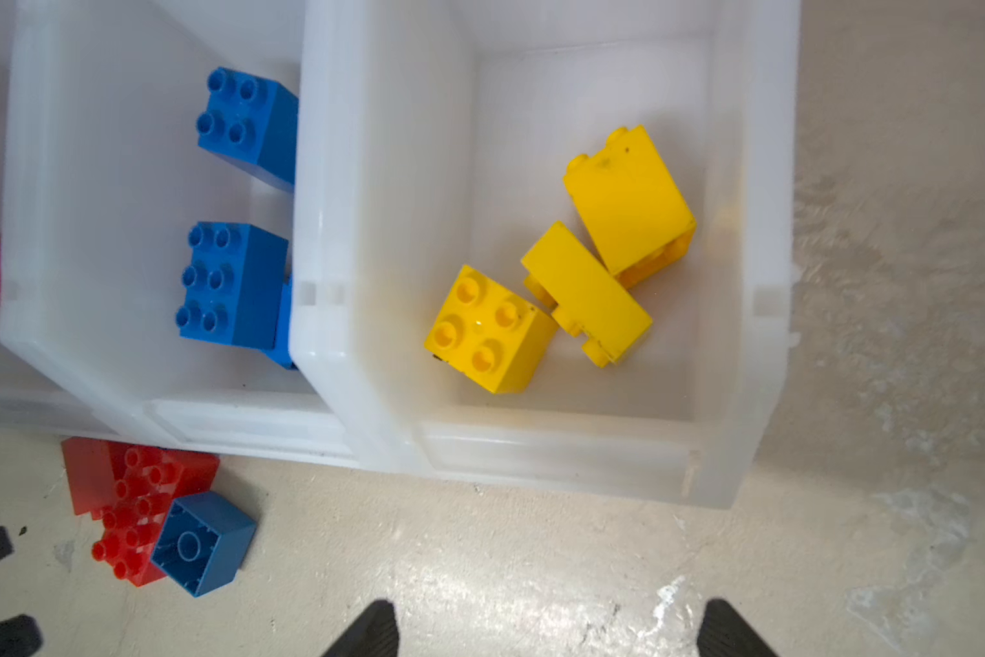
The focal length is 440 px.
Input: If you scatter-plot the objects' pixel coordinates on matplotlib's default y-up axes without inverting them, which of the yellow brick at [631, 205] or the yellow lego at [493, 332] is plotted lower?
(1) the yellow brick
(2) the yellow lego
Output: (1)
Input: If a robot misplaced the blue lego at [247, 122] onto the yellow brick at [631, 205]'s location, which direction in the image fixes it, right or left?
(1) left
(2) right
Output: (1)
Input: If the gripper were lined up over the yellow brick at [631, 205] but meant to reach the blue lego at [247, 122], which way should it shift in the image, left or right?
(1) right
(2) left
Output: (2)
